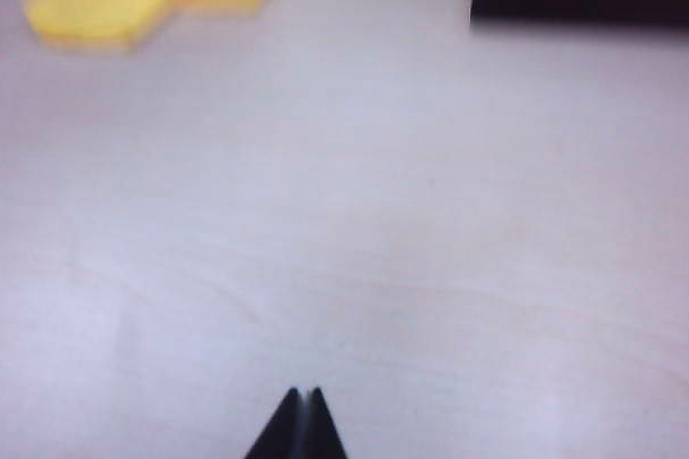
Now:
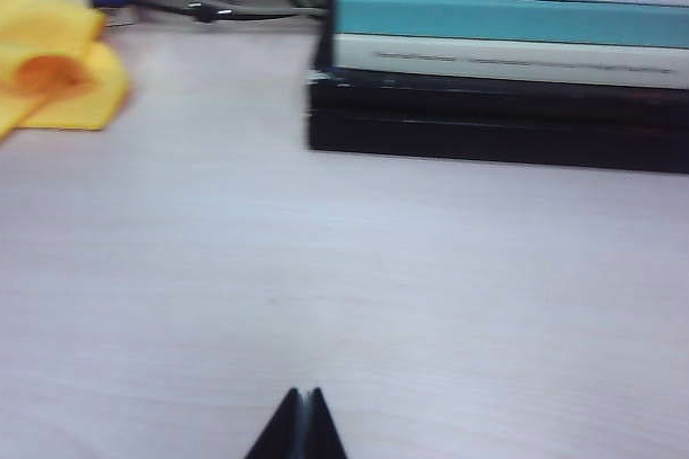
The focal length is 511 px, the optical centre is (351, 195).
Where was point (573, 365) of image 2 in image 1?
out of view
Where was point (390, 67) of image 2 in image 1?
out of view
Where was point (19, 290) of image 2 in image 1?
[183, 171]
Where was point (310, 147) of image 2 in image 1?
[472, 27]
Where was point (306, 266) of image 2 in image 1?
[473, 164]
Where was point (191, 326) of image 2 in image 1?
[348, 219]
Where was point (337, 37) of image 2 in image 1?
out of view
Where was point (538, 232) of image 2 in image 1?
out of view
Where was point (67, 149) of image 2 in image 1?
[220, 33]
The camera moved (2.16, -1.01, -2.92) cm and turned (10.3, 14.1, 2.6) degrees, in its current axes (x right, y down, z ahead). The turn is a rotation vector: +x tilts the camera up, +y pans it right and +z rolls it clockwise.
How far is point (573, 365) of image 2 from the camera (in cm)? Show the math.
Match in image 1: out of view, so can't triangulate
Depth by eye: about 23.4 cm
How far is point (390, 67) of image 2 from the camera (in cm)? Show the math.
Match in image 1: out of view, so can't triangulate
Depth by eye: about 36.3 cm
